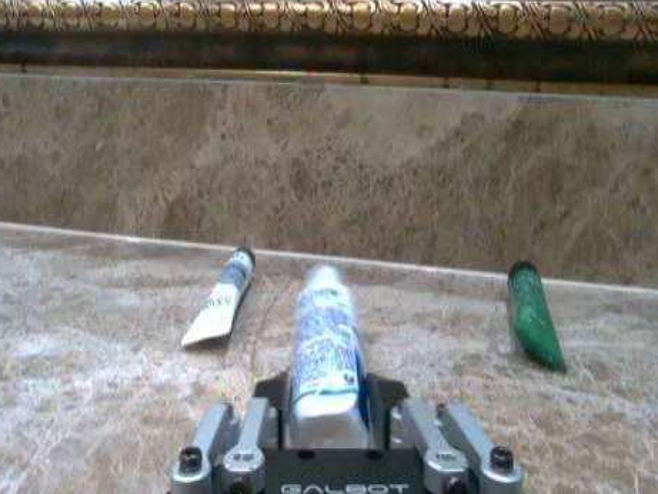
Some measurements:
Query: Give a pixel on the tiny green bottle, and its distance along the optical axis in metres. If something is missing from the image, reply "n/a".
Result: 531,316, 0.315 m
Query: Give a pixel on a smaller white tube, and its distance along the optical axis in metres. If something is missing from the image, reply "n/a".
Result: 219,300, 0.315 m
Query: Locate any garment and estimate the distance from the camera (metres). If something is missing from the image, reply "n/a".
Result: n/a
